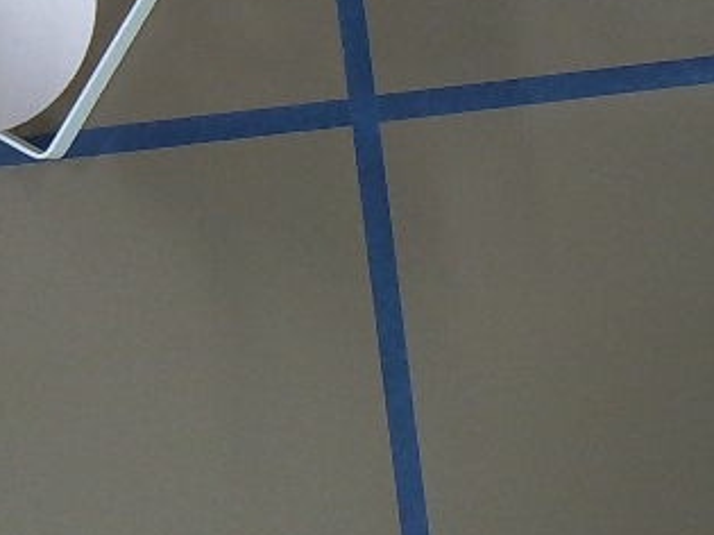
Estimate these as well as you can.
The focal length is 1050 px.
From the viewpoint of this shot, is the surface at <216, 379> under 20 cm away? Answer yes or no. No
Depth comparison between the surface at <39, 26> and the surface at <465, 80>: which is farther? The surface at <465, 80>
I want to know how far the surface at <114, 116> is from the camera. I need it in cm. 39.0 cm
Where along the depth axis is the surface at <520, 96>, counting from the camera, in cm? 37.7 cm
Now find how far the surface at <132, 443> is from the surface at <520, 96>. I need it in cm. 18.9 cm
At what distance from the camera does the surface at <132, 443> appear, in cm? 39.8 cm
